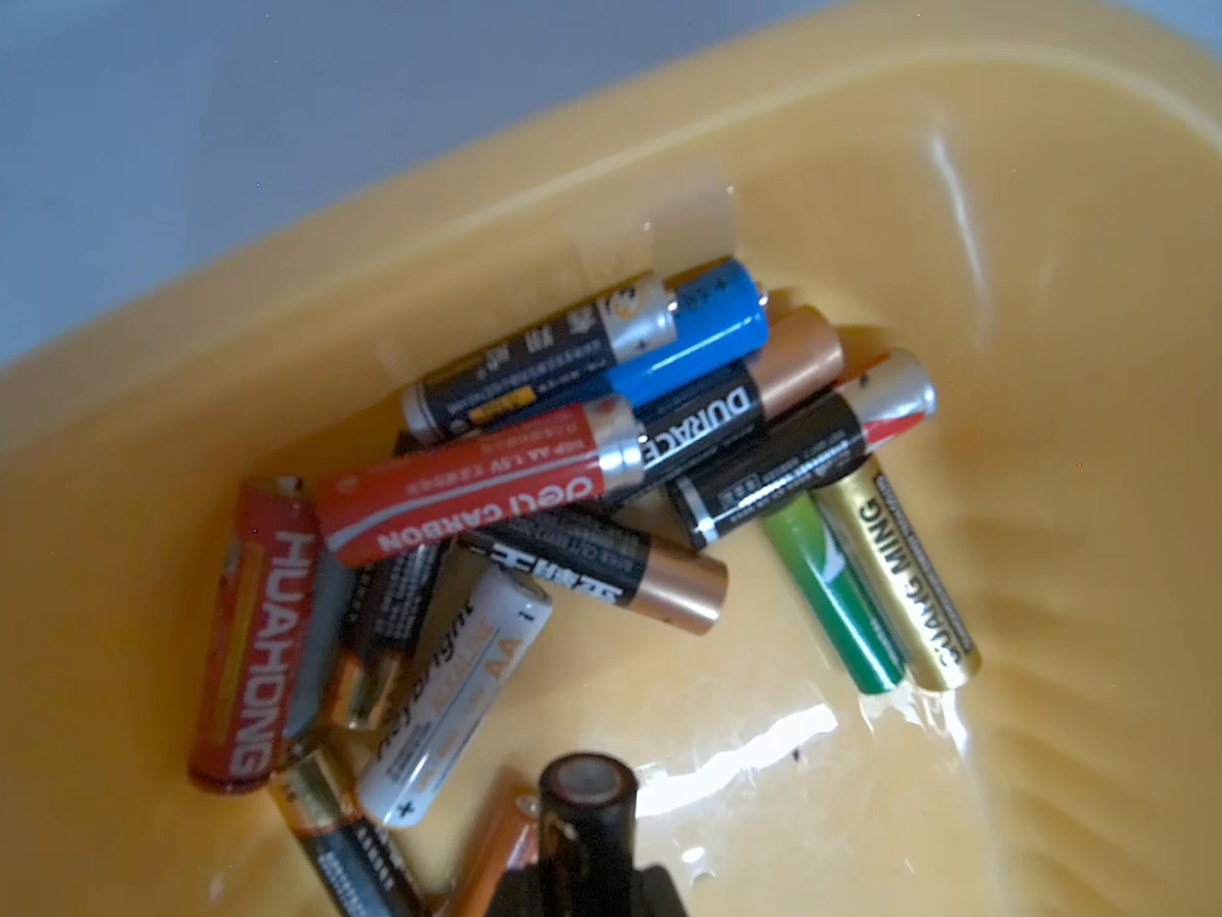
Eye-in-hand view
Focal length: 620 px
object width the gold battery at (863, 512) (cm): 1.2
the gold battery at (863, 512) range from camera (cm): 10.9
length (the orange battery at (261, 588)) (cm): 4.8
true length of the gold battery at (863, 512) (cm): 4.6
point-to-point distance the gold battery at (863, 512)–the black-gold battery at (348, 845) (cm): 10.9
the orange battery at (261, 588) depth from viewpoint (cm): 9.4
